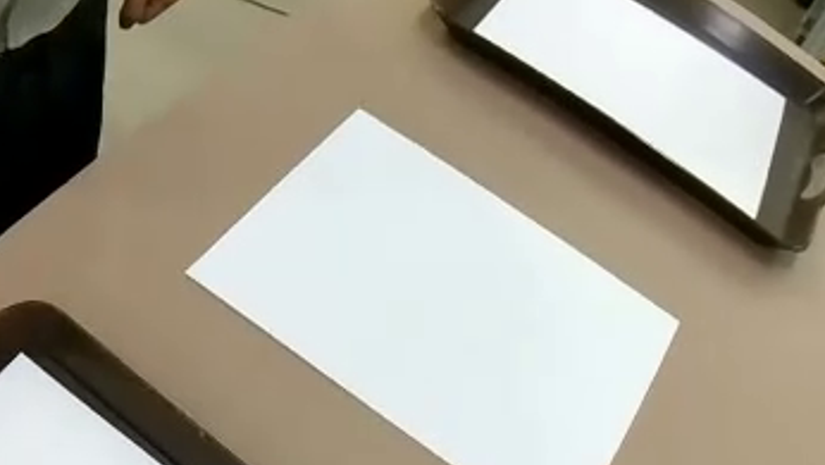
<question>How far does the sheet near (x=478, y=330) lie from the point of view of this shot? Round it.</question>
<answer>57 cm</answer>
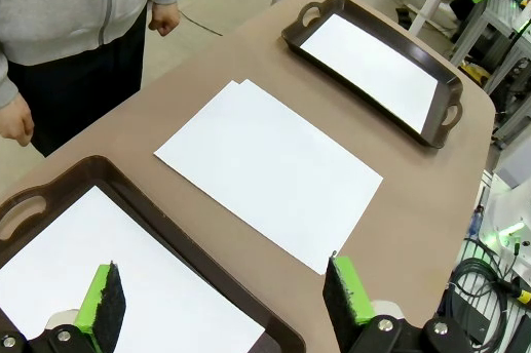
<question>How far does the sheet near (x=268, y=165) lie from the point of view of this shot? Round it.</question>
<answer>56 cm</answer>
